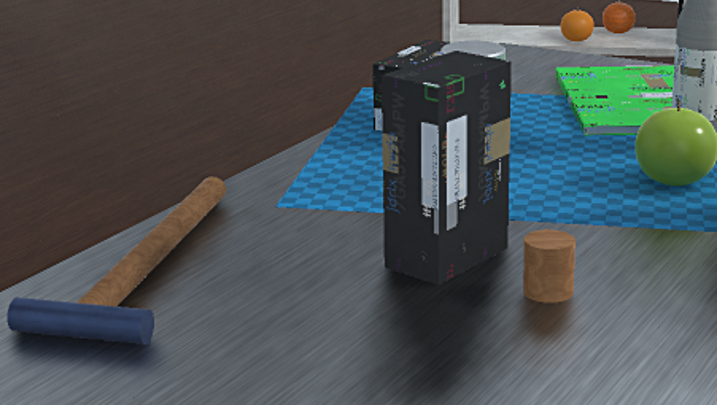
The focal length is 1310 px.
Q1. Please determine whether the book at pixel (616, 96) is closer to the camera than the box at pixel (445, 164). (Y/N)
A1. N

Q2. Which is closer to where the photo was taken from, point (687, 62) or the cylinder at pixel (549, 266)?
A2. cylinder at pixel (549, 266)

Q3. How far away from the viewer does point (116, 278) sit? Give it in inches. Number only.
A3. 41.8

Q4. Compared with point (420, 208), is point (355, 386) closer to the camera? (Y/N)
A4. Y

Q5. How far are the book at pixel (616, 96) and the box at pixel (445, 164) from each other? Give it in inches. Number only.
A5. 21.7

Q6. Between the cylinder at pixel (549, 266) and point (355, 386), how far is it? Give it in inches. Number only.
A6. 8.1

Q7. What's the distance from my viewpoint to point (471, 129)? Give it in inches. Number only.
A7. 42.4

